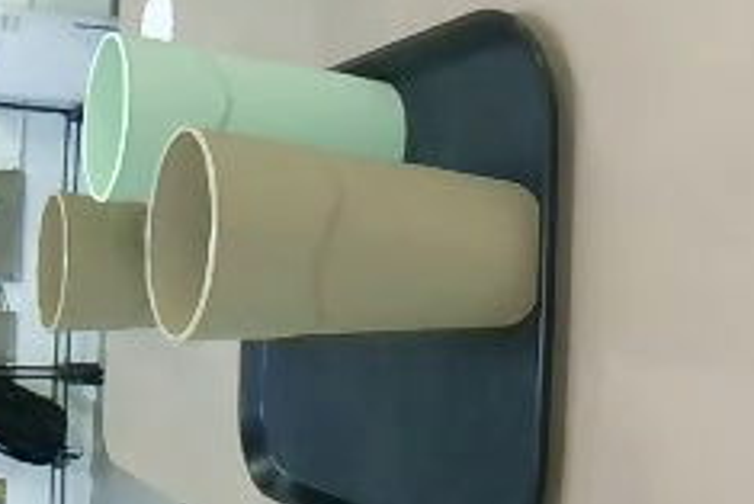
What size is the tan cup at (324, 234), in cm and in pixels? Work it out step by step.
Physical size: about 16.8 cm
Edges: (149, 234), (540, 234)
Size in the image = 540 - 149 = 391 px
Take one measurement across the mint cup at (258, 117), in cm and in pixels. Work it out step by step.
Physical size: about 16.9 cm
Edges: (85, 117), (402, 117)
Size in the image = 402 - 85 = 317 px
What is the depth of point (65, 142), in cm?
435.3
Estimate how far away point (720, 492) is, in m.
0.39
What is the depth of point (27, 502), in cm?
433.6
